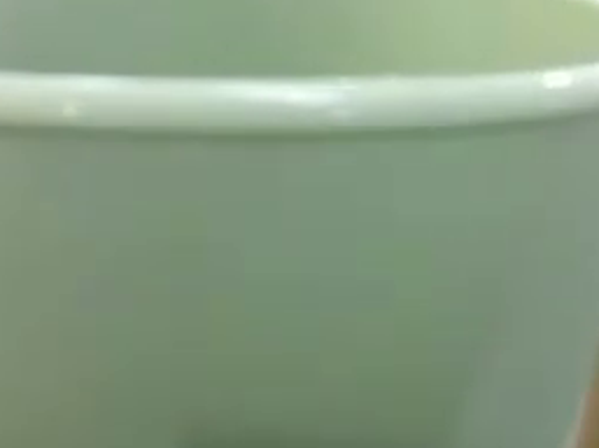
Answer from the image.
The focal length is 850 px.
Which has the larger distance to the camera, the held cup @ (x=234, y=348) or point (x=532, y=33)? Answer: point (x=532, y=33)
When you look at this picture and think about how far things are from the camera, which would you say is nearer, point (x=548, y=411) or point (x=185, y=141)? Answer: point (x=185, y=141)
distance camera point (x=555, y=190)
(in mm) No need to be exact. Answer: 56
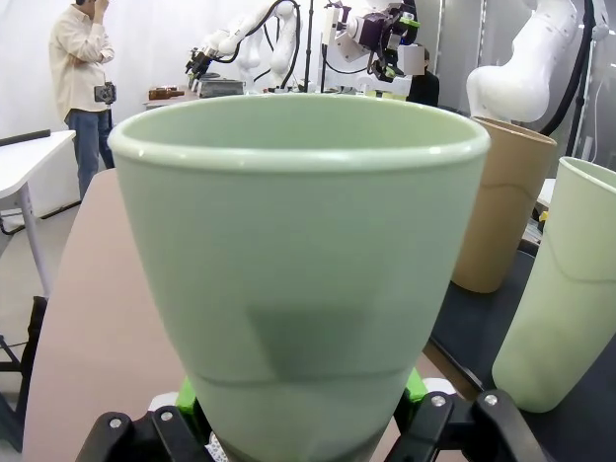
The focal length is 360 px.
Which has the larger distance to the camera, point (x=100, y=285) or the white wall @ (x=159, y=46)? Answer: white wall @ (x=159, y=46)
When you look at this picture and think about how far things are from the camera, which would you say is nearer, point (x=414, y=268) or point (x=418, y=88)? Answer: point (x=414, y=268)
distance camera point (x=464, y=84)
(in mm) No need to be exact. Answer: 3092
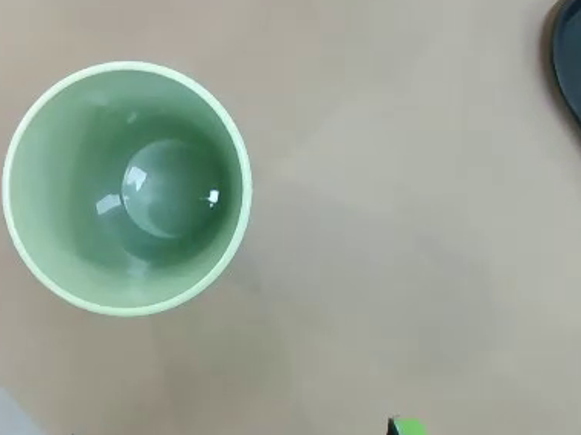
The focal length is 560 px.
When you look at this picture and think about how far things are from the camera, which would you say is nearer, point (x=376, y=336) or point (x=28, y=150)? Answer: point (x=28, y=150)
distance camera the mint cup @ (x=128, y=186)
(in mm) No need to be exact. Answer: 334
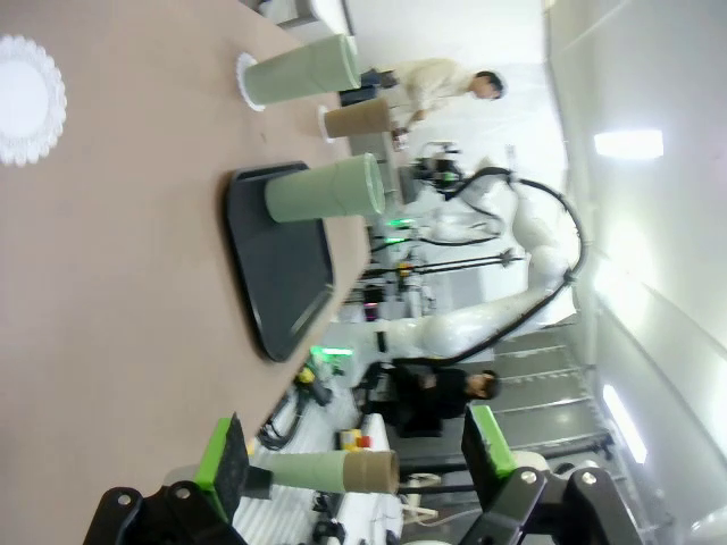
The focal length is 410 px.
When you look at this picture and think about how far things are from the camera, which would you say is nearer, point (x=201, y=326) or the tray @ (x=278, y=267)? Answer: point (x=201, y=326)
distance camera point (x=40, y=426)
(in mm) No need to be exact. Answer: 202
